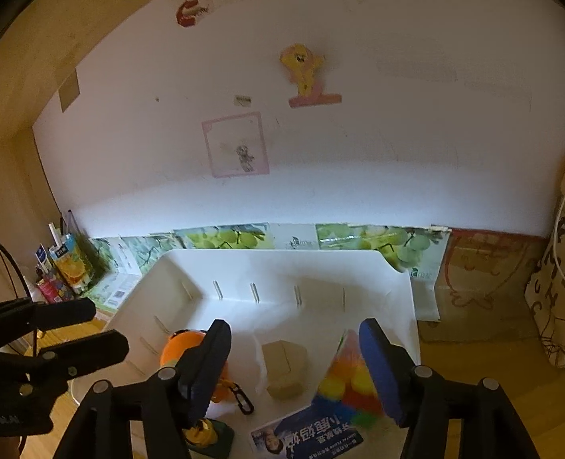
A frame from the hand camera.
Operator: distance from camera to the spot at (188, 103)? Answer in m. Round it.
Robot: 0.24 metres.
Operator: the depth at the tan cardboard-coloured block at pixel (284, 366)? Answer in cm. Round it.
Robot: 22 centimetres.
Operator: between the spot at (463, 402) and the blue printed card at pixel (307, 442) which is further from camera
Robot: The blue printed card at pixel (307, 442).
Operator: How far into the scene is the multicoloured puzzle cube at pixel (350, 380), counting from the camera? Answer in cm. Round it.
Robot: 17 centimetres.
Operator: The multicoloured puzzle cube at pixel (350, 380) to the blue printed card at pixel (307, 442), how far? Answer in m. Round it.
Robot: 0.06 metres.
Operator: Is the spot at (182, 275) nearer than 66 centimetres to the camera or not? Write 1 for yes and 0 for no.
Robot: 1
